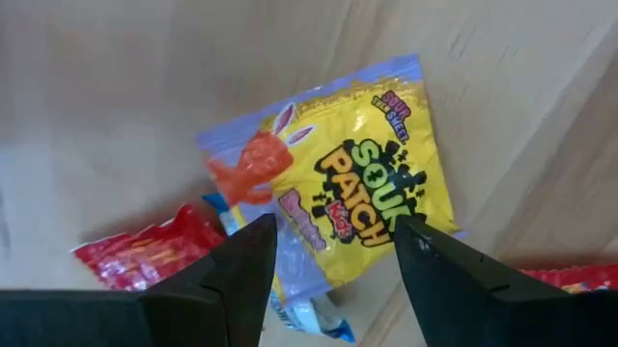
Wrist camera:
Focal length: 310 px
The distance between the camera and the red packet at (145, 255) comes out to 13.8 cm.
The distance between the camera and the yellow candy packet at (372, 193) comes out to 10.8 cm.
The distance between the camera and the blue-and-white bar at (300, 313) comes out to 12.6 cm.
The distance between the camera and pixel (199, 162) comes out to 12.8 cm.
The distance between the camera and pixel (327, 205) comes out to 10.8 cm.
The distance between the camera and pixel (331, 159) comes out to 10.6 cm.
